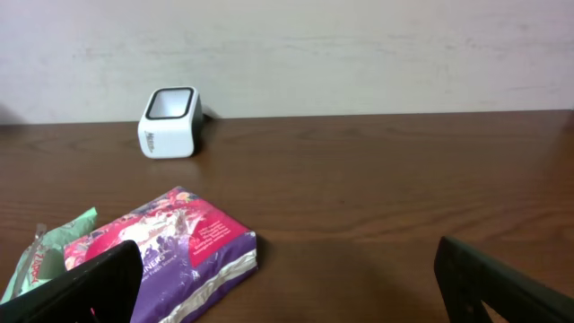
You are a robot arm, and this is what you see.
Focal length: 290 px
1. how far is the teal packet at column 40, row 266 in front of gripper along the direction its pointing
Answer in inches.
4.5 in
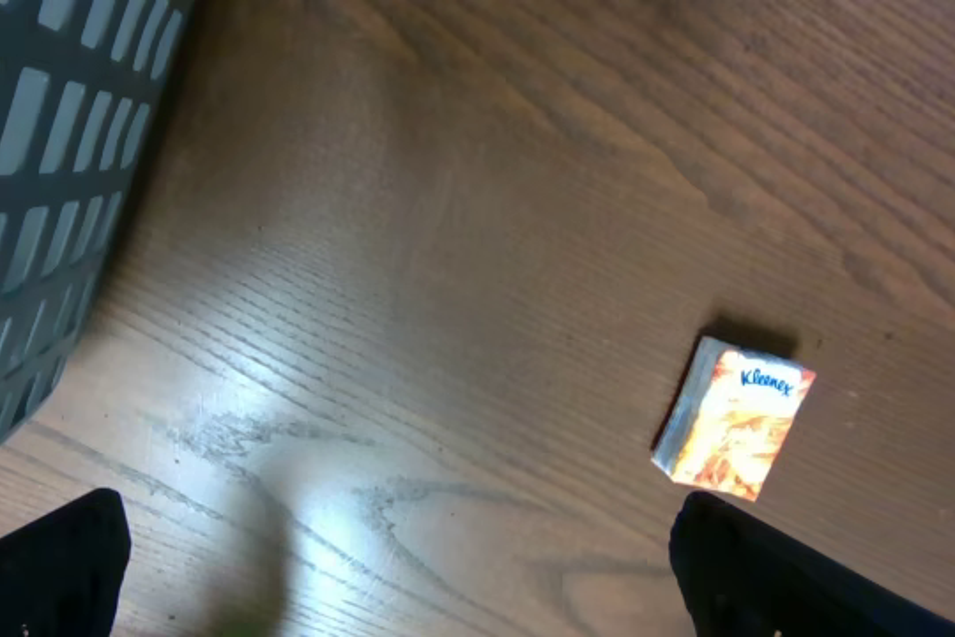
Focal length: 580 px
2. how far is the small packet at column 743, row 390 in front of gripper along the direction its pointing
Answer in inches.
6.6 in
